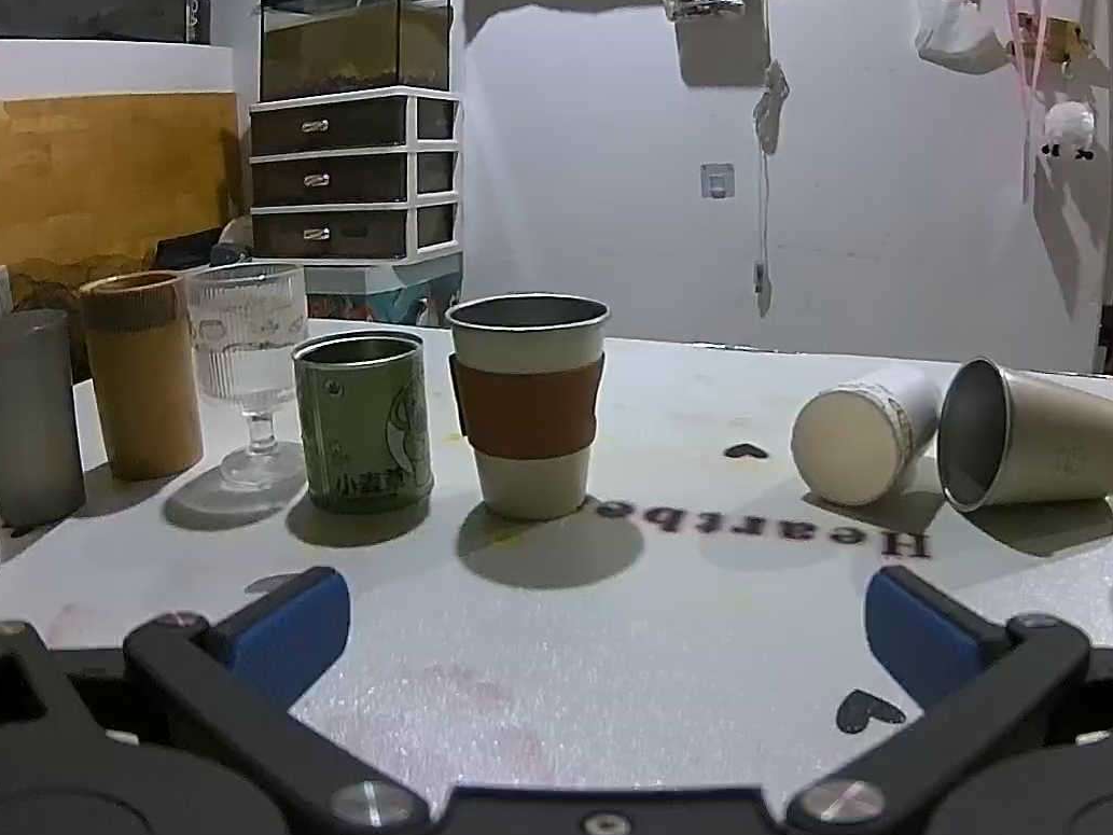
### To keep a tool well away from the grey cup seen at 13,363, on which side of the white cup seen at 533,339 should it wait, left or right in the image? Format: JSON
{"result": "right"}

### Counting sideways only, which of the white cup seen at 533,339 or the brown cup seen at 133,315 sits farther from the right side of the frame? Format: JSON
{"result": "the brown cup"}

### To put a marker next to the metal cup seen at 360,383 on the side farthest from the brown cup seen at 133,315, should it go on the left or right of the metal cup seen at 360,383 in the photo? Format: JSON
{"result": "right"}

